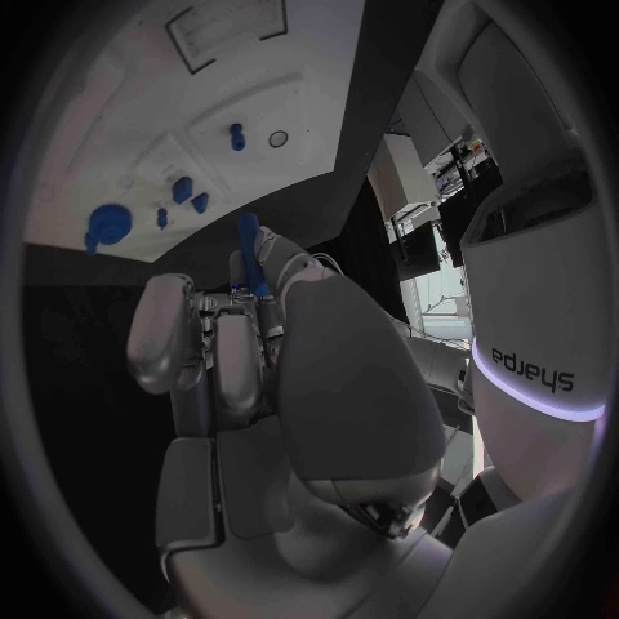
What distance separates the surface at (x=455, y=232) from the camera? Estimated at 77.8 cm.
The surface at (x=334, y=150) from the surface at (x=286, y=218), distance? Close to 18.6 cm.
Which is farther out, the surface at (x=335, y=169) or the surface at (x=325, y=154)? The surface at (x=335, y=169), by depth.
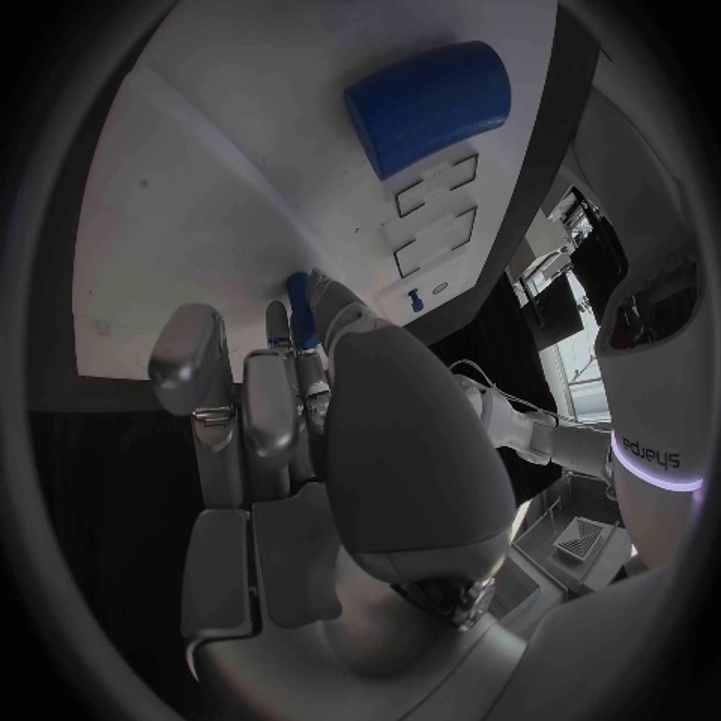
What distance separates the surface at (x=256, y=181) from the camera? Estimated at 6.6 cm.
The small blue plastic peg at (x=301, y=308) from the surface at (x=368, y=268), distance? Close to 7.8 cm.
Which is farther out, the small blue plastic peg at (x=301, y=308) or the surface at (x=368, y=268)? The surface at (x=368, y=268), by depth.
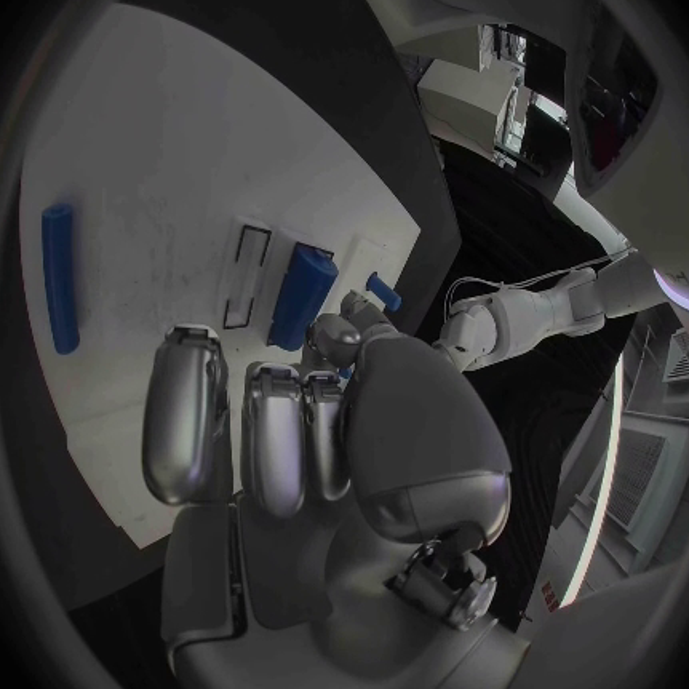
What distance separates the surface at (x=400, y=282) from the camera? Estimated at 34.6 cm.
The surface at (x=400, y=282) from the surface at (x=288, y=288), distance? Close to 24.9 cm.
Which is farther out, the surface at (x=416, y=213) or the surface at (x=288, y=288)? The surface at (x=416, y=213), by depth.
